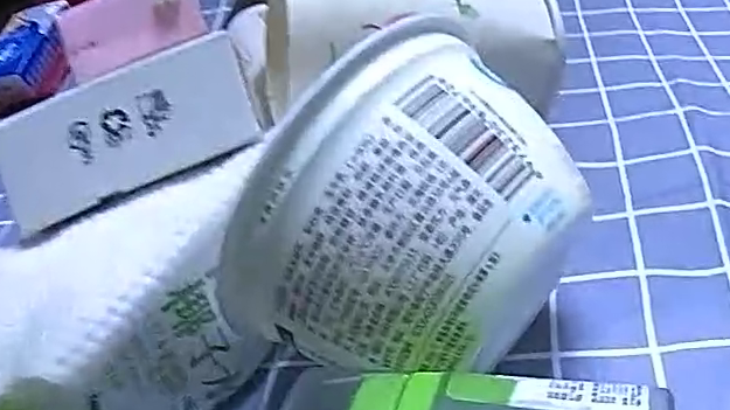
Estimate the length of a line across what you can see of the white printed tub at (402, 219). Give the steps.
Real span ≈ 6.3 cm
Edge pixels: (272, 136), (557, 279)
Span in pixels = √((557 - 272)² + (279 - 136)²) = 319 px
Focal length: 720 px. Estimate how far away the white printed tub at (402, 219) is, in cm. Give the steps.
Depth = focal length · real span / span in pixels = 720 · 6.3 / 319 = 14.2 cm
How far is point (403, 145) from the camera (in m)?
0.13
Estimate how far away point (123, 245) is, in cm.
15.2
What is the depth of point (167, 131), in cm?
16.7
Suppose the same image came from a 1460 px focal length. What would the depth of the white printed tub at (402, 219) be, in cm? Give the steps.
Depth = focal length · real span / span in pixels = 1460 · 6.3 / 319 = 28.8 cm
